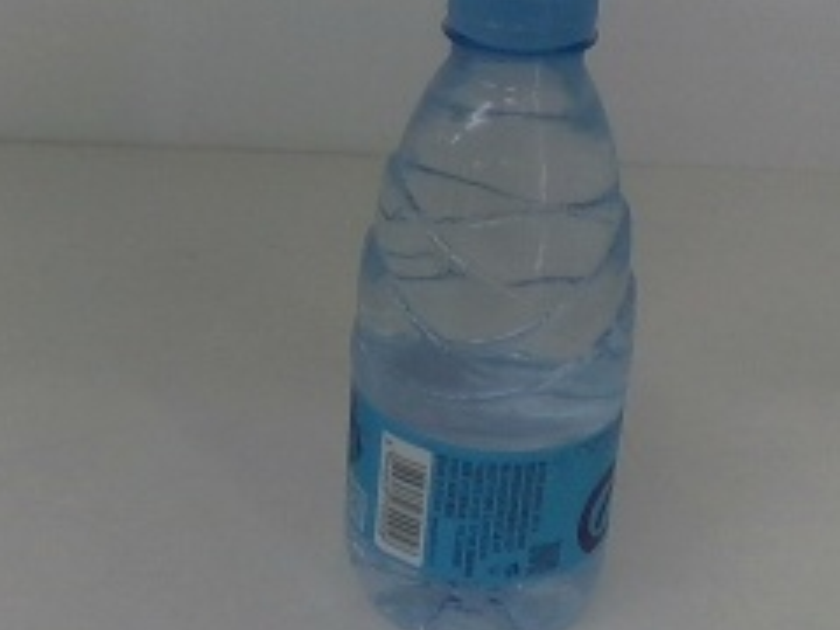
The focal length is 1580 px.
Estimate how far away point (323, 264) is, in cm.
55.9
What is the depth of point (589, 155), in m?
0.346
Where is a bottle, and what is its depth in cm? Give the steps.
Pixel: (498, 250)
Edges: (362, 281), (630, 312)
Size in pixels = sqrt((630 - 362)^2 + (312 - 281)^2) = 270 px
Actual size: about 6.1 cm
Depth = focal length * actual size / size in pixels = 1580 * 6.1 / 270 = 35.7 cm
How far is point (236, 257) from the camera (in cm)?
56.2
